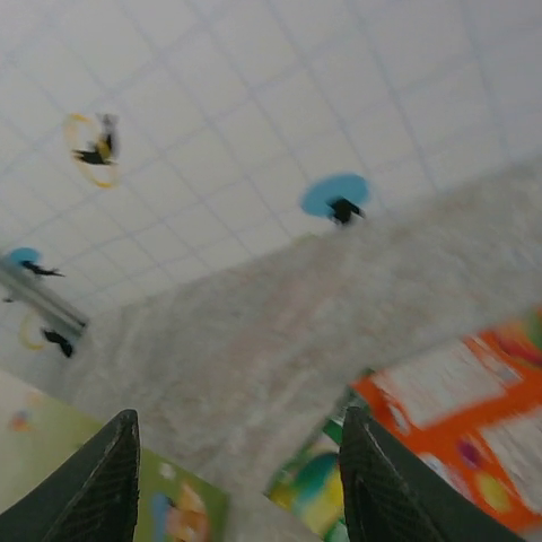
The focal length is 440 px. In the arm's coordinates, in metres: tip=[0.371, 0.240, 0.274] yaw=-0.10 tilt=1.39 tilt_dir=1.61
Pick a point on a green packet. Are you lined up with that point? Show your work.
Green packet: at (307, 488)
Going straight down, the gripper lands: below the image
Offset right in the image: about -0.105 m
Offset up in the image: about 0.099 m
Image right, in the arm's axes = (cos(yaw), sin(yaw)) = (cos(-0.10), sin(-0.10)) = (0.995, -0.100)
Image up, in the arm's axes = (-sin(yaw), cos(yaw)) = (0.100, 0.995)
Move = offset right * image right + offset up * image up = -0.105 * (0.995, -0.100) + 0.099 * (0.100, 0.995) = (-0.095, 0.109) m
Goal = tip + move = (0.371, 0.240) + (-0.095, 0.109) = (0.276, 0.349) m
Length of the move = sqrt((-0.095)^2 + 0.109^2) = 0.145 m
Lined up (within 0.02 m)? 0.145 >= 0.02, so no
